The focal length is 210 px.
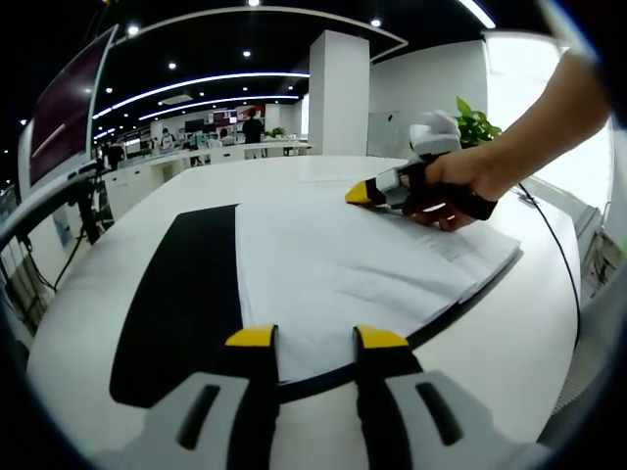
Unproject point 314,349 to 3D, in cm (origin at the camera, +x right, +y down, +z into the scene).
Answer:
(-0.1, 6.7, 10.9)

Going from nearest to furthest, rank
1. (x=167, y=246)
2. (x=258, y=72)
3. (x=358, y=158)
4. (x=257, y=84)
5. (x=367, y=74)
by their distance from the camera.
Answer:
(x=167, y=246) → (x=358, y=158) → (x=367, y=74) → (x=258, y=72) → (x=257, y=84)

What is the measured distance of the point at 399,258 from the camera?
184mm

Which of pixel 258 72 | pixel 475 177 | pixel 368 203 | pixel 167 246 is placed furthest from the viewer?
pixel 258 72

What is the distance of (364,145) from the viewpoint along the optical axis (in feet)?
9.429

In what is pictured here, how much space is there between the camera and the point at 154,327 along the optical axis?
0.354 ft

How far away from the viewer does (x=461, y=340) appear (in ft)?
0.346

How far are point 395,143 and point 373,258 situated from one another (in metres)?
3.388

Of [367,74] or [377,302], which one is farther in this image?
[367,74]

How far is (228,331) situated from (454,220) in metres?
0.277

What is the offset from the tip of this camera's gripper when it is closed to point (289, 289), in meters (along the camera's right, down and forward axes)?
(-0.024, -0.016, 0.040)

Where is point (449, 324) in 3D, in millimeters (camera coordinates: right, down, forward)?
(100, 67, 120)

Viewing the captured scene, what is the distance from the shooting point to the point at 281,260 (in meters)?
0.190

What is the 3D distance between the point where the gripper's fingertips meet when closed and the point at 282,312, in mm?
33

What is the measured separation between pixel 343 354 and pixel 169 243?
24.1cm

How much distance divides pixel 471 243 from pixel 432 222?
65 millimetres

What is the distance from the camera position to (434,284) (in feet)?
0.489

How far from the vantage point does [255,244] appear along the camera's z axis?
21.8 centimetres

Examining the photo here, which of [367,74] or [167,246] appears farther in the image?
[367,74]

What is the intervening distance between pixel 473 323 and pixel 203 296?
0.220 metres

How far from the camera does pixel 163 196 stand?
0.429 metres

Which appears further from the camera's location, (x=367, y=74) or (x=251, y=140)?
(x=251, y=140)

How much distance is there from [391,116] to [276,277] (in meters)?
3.568

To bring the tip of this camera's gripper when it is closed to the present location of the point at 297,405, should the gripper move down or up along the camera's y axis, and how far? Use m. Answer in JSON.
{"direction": "down", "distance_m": 0.029}

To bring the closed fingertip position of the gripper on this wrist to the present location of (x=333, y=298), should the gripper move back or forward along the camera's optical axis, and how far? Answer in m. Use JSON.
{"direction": "forward", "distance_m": 0.031}

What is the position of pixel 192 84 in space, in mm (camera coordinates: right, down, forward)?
(-3278, -3998, 3632)

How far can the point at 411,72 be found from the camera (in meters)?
2.275
